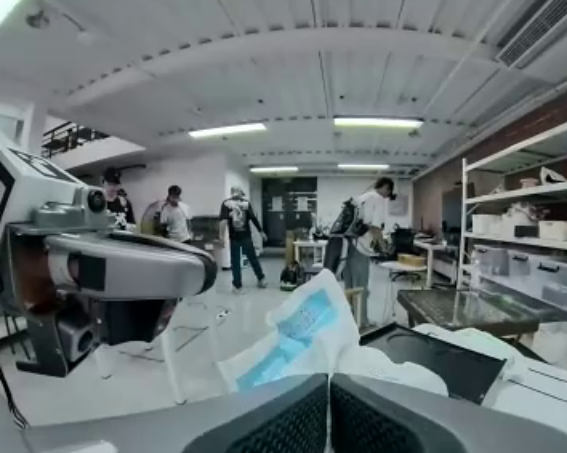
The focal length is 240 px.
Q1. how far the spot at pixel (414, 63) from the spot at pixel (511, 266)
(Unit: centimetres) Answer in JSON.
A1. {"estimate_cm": 242}

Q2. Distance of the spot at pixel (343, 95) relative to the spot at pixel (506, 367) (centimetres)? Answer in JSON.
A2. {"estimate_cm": 361}

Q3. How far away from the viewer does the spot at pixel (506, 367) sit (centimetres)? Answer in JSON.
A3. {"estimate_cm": 29}

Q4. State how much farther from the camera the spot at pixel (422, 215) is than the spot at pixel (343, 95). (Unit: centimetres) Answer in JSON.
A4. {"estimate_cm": 221}

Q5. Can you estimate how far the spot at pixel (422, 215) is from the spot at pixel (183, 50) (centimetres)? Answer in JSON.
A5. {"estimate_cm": 569}

